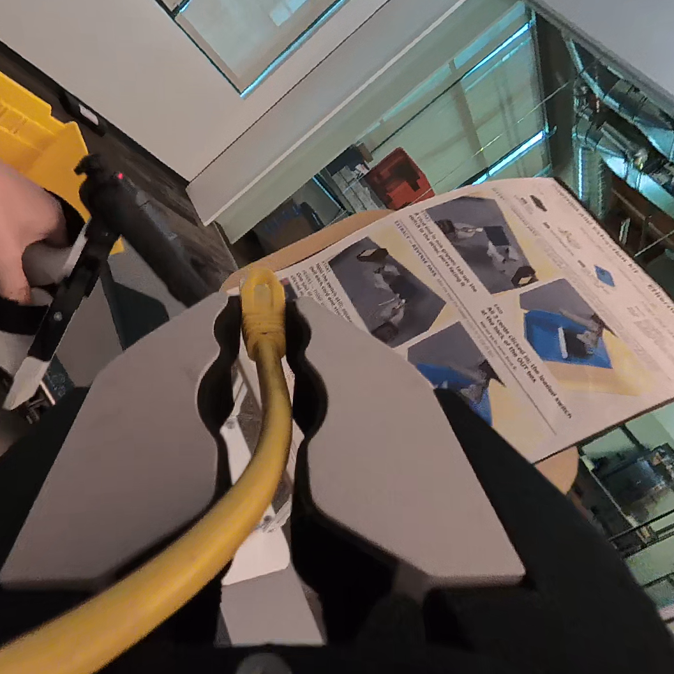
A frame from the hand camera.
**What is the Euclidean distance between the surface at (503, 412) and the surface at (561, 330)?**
Best guess: 10.0 centimeters.

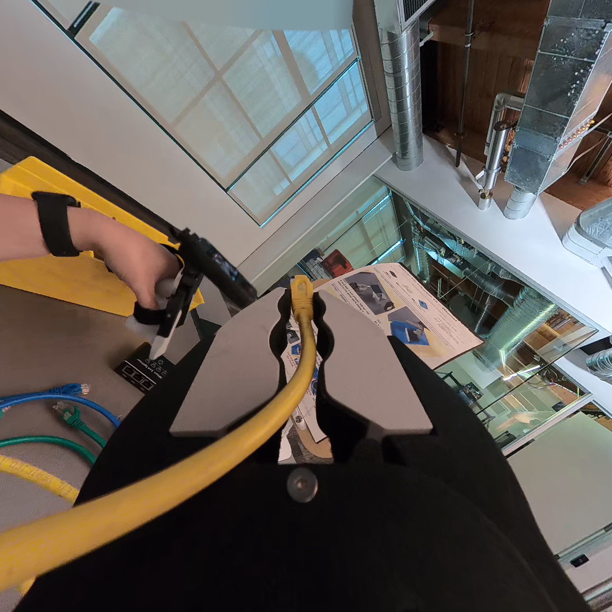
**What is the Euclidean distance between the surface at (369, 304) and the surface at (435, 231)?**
Best guess: 386.2 centimeters.

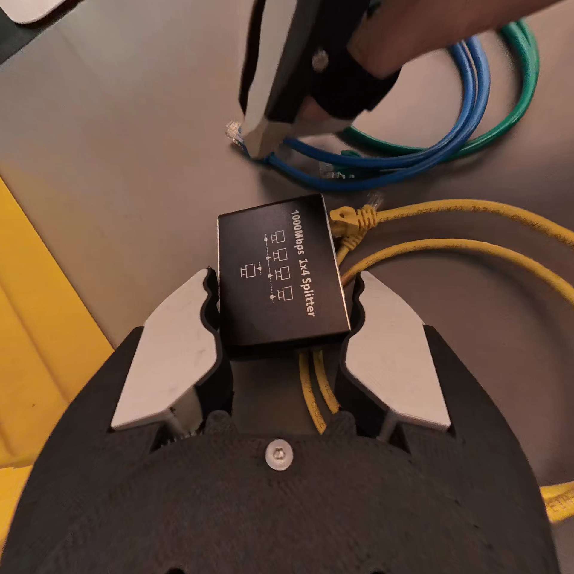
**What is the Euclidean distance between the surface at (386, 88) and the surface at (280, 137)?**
Best guess: 5.3 centimeters.

